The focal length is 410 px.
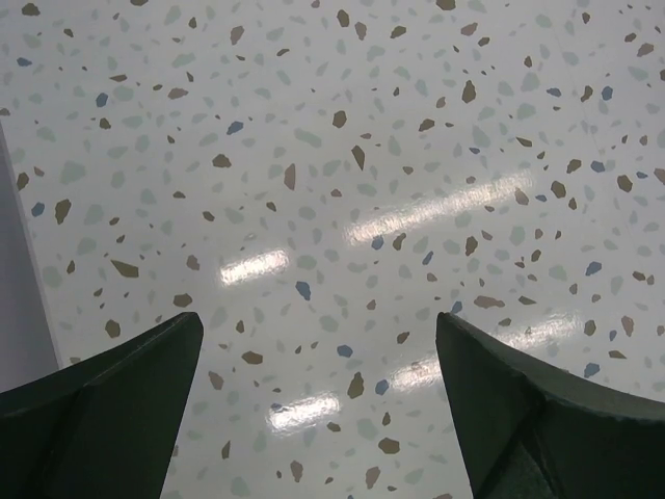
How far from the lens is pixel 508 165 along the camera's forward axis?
42.2cm

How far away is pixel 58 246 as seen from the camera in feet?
1.351

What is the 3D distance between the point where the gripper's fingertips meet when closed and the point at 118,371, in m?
0.071

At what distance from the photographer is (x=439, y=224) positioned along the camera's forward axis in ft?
1.367

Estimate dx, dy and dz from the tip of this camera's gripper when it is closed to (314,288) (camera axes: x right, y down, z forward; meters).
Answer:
(-0.017, 0.012, 0.262)

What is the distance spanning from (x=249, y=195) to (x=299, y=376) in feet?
0.623

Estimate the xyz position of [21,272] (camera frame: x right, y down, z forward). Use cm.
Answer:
(-32.6, 2.1, 41.1)

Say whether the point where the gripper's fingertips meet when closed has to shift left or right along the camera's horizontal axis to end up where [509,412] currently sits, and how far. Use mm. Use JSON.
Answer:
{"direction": "right", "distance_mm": 45}

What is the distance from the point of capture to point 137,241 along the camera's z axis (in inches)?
16.25

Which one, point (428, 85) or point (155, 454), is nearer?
point (155, 454)

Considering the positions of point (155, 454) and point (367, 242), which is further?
point (367, 242)

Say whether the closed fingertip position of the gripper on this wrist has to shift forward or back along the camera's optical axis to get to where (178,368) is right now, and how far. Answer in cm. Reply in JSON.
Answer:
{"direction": "back", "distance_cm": 2.3}

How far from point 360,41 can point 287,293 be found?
0.915 ft

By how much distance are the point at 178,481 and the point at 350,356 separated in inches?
8.26

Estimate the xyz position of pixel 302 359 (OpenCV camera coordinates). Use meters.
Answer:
(-0.036, 0.106, 0.405)

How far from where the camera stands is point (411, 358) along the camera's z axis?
406 millimetres

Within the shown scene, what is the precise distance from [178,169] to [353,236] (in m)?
0.195

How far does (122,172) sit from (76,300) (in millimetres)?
140

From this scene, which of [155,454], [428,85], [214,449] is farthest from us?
[428,85]

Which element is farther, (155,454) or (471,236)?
(471,236)

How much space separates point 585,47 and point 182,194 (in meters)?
0.458

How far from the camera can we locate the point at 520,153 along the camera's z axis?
423mm

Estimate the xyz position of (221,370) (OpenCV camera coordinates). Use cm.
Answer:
(-11.7, 11.8, 40.3)

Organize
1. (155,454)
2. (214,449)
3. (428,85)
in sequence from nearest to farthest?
(155,454) → (214,449) → (428,85)

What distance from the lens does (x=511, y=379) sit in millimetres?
86

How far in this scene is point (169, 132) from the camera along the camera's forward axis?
42.2 centimetres

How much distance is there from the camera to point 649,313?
0.411 metres
